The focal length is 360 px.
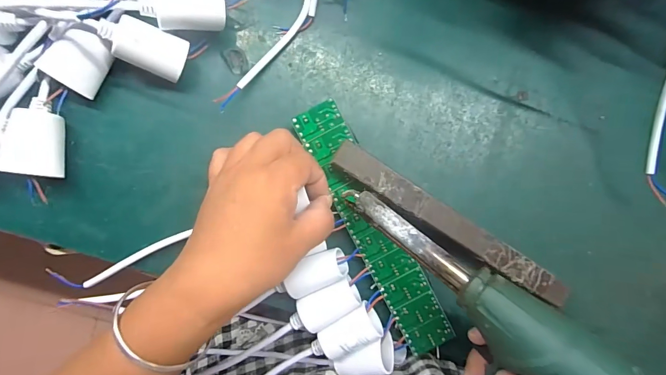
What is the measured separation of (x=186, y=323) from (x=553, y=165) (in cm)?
30.3

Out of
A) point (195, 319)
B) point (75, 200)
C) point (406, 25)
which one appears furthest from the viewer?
point (406, 25)

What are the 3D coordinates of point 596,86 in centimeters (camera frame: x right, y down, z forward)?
(22.1, -8.5, 30.4)

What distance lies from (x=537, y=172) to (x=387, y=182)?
0.141 meters

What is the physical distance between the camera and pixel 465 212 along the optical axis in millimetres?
297

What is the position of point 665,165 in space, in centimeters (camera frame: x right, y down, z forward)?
(28.9, -1.9, 31.4)

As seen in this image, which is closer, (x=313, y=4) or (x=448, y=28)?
(x=313, y=4)

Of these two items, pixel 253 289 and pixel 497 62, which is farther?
pixel 497 62

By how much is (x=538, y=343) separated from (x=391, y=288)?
0.368 ft

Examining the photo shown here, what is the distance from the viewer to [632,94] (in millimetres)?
305

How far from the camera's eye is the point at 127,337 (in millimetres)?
200

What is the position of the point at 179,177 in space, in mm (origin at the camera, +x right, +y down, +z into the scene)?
(-116, -8, 271)

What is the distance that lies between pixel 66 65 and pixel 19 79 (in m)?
0.034

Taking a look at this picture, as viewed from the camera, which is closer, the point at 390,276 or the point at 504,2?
the point at 390,276

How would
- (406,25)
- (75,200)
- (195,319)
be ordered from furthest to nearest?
(406,25), (75,200), (195,319)

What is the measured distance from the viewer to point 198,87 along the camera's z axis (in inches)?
10.70

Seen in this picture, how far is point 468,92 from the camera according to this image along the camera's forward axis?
0.976 feet

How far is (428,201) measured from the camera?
0.868 feet

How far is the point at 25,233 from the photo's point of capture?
0.264 m

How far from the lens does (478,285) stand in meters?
0.196

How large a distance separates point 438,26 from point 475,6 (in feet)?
0.120

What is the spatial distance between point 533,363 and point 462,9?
0.872 feet

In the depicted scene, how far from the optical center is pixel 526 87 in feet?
0.988
